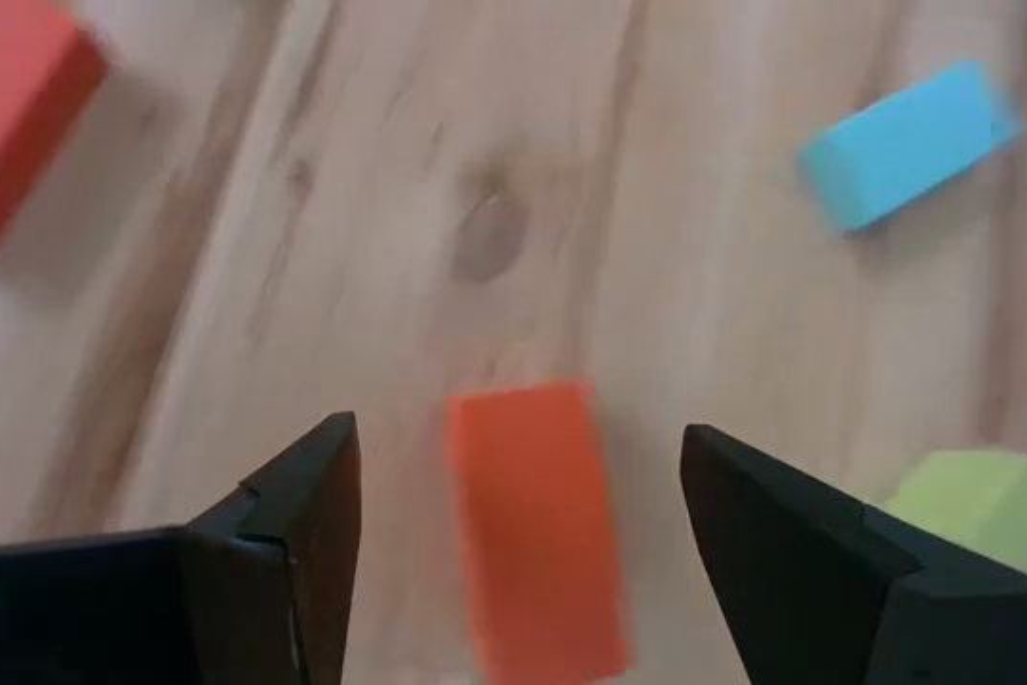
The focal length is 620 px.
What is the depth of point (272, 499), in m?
0.070
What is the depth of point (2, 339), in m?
0.134
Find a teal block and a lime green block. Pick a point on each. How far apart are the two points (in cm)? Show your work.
Teal block: pixel (904, 141), depth ≈ 17.0 cm
Lime green block: pixel (984, 512), depth ≈ 15.1 cm
Difference in the image plane ≈ 9.9 cm
Depth difference = 17.0 - 15.1 = 1.9 cm
Straight-line distance = sqrt(difference in the image plane^2 + depth difference^2) = sqrt(9.9^2 + 1.9^2) = 10.1 cm
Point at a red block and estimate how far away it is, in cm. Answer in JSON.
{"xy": [537, 529], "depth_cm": 12.6}
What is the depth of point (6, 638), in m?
0.037
